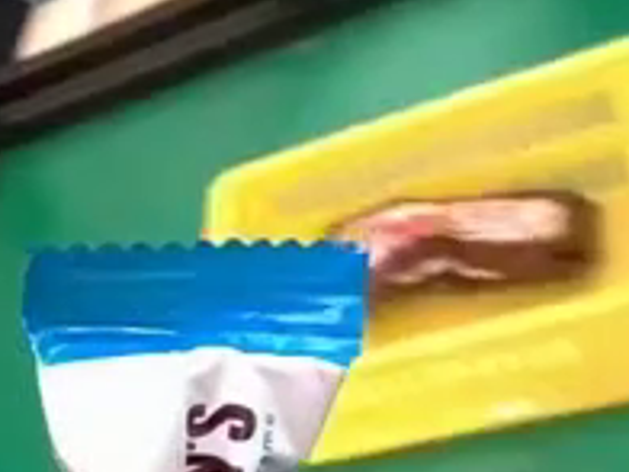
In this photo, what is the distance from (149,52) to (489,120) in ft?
0.881

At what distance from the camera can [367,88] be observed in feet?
1.707

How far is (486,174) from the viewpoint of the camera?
39.3 centimetres

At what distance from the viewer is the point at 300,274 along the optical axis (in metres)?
0.111

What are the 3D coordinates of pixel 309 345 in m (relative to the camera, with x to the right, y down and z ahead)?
(-0.001, 0.011, 0.107)

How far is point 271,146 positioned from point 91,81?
143 millimetres

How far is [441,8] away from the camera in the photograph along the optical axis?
1.800ft

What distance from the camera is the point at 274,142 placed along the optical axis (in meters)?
0.515

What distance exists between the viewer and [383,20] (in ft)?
1.846

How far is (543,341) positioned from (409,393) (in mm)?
42

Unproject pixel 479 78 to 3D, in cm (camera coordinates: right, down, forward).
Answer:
(6.9, -6.8, 49.1)

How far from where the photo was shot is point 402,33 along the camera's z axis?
1.789 ft

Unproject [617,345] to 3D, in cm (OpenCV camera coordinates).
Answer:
(8.3, 3.2, 31.4)

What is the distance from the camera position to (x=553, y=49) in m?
0.486

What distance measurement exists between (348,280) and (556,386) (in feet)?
0.753

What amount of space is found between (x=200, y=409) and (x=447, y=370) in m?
0.225

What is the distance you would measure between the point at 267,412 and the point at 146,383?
1.3 cm

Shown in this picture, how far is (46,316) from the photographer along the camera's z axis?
105 mm
